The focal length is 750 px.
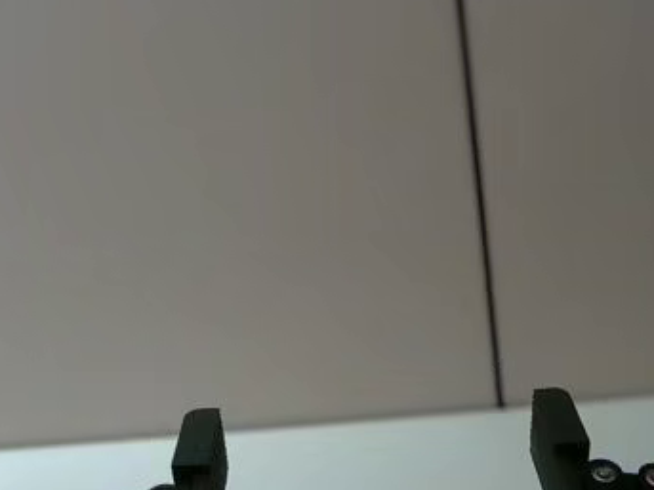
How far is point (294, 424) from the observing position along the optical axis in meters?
0.52

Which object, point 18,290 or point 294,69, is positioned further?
point 18,290

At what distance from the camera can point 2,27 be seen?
1.370 feet

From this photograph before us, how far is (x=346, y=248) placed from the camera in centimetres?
45.1

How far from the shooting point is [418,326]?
0.47 metres

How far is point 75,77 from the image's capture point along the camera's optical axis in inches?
16.74

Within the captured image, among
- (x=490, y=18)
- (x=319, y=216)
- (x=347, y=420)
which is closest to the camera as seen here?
(x=490, y=18)

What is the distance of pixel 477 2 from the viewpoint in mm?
374

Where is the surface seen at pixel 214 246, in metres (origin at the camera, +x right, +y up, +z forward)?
(-0.068, -0.001, 0.464)

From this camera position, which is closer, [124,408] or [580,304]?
[580,304]

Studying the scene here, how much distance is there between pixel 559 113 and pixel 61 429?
405 millimetres

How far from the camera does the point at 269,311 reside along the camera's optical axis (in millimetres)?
480

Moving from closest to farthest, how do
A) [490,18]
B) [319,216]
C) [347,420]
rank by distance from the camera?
[490,18], [319,216], [347,420]

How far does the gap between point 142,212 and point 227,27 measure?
0.421 ft

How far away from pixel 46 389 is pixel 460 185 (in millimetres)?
322

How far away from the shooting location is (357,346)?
1.583 ft

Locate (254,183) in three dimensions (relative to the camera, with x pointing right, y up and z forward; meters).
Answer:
(-0.042, 0.036, 0.440)

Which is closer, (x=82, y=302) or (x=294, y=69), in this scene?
(x=294, y=69)

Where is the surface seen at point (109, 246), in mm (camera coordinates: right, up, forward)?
(-135, -1, 475)

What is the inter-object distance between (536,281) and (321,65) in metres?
0.18

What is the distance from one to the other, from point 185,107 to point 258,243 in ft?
0.30

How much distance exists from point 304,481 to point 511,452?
137 millimetres

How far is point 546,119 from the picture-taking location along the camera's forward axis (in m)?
0.40
